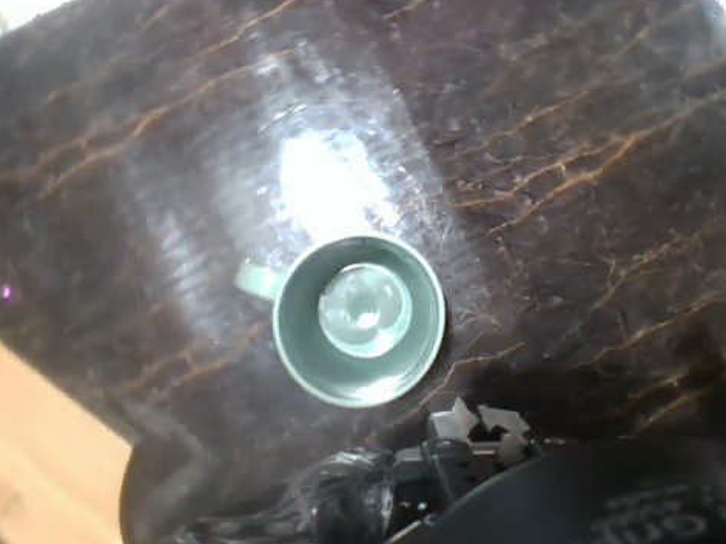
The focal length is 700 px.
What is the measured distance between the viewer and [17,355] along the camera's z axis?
43.6cm

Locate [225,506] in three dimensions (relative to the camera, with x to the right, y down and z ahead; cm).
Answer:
(-8.5, 14.5, 43.2)

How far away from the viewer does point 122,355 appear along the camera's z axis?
1.428 feet

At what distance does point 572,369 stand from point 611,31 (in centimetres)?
20.6

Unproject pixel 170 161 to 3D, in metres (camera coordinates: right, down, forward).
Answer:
(-0.121, -0.069, 0.436)

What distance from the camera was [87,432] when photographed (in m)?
0.429

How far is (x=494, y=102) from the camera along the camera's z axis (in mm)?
430

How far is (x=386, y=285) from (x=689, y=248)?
0.603ft

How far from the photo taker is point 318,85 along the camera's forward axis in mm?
434

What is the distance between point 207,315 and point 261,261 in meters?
0.048

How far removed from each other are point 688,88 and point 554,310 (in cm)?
15.6

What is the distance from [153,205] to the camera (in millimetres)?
436

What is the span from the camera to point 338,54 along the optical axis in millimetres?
433

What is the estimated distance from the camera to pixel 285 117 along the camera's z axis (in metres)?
0.434

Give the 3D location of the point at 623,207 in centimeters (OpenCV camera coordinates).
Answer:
(15.8, -3.9, 42.6)

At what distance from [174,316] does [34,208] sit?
0.367 ft

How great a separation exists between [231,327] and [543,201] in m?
0.207

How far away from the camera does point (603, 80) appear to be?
1.403ft
